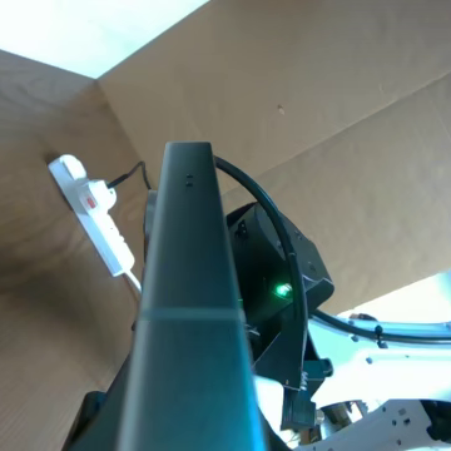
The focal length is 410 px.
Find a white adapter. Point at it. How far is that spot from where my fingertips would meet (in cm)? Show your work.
Where the fingertips would meet: at (186, 370), depth ≈ 9.5 cm
White adapter: at (89, 194), depth ≈ 62.2 cm
Ahead = object depth − fingertip depth = 62.2 − 9.5 = 52.7 cm
Right of the fingertips ≈ -15.4 cm
Down from the fingertips ≈ -8.1 cm
Straight-line distance = √(ahead² + right² + down²) = √(52.7² + (-15.4)² + (-8.1)²) = 55.5 cm
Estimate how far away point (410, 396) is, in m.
0.313
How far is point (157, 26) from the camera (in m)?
0.945
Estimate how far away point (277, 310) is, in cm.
21.0
